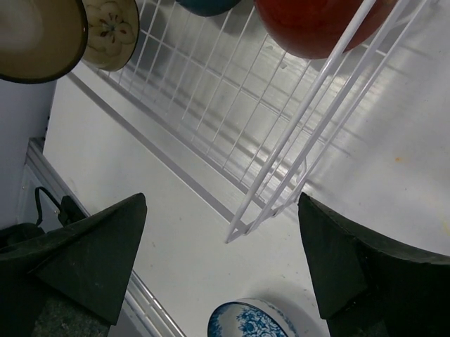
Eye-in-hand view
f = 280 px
(1) how far sideways is the patterned bowl at (246, 317) from the tool tip
Tell me briefly.
Solution: 2.5 centimetres right.
(2) How far does the camera sit from the patterned bowl at (246, 317)? Tell me briefly.
Solution: Close to 35.3 centimetres.
(3) Left or right: where is the red bowl at (306, 27) relative to the jaws? Tell me briefly.
Solution: Right, I think.
(4) In this wrist-cam shot, is the rack at (258, 110) on the left or the right side of the fingers? Tell me briefly.
Solution: Right!
(5) Quick check: fingertips to the red bowl at (306, 27), along the approach axis, how far? Tell me briefly.
Solution: 12.7 centimetres or so.
